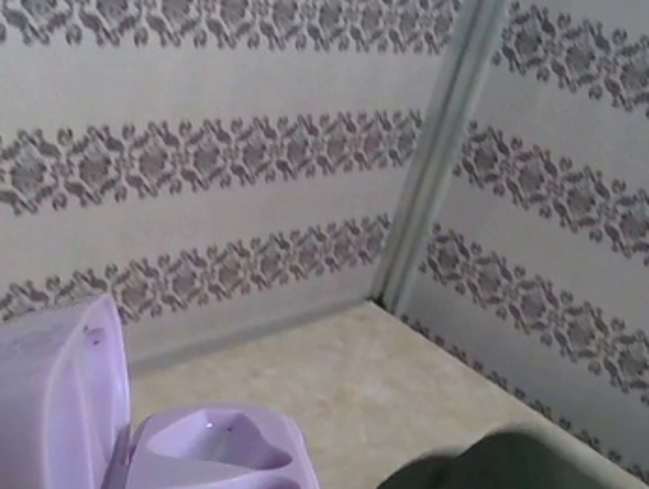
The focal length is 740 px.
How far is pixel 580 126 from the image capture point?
0.815m

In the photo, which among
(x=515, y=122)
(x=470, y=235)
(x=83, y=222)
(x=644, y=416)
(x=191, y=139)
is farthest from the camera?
(x=470, y=235)

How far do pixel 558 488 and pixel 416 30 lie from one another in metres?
0.703

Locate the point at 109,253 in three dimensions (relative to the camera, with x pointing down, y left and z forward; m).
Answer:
(0.008, 0.193, 0.643)

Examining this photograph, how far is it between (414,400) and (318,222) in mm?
222

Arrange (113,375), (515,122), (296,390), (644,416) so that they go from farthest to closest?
(515,122) → (644,416) → (296,390) → (113,375)

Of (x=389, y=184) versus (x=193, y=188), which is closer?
(x=193, y=188)

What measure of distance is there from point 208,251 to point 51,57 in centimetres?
26.9

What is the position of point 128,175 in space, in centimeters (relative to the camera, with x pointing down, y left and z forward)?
(-6.0, 16.9, 62.1)

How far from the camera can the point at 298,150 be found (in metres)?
0.767

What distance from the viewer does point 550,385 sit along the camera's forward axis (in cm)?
87.6

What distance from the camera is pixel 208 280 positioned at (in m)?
0.753

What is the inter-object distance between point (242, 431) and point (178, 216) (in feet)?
2.017

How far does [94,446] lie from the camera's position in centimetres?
7.1

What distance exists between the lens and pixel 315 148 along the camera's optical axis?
2.578 feet

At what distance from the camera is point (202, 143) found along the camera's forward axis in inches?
26.27

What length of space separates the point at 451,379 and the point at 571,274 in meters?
0.172

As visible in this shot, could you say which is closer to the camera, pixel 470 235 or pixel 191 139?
pixel 191 139

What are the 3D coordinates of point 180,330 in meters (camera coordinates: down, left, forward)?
(0.090, 0.151, 0.757)

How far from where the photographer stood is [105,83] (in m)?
0.566

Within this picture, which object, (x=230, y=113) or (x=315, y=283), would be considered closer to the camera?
(x=230, y=113)

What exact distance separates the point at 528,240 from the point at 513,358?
143mm

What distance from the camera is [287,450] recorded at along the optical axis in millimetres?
80
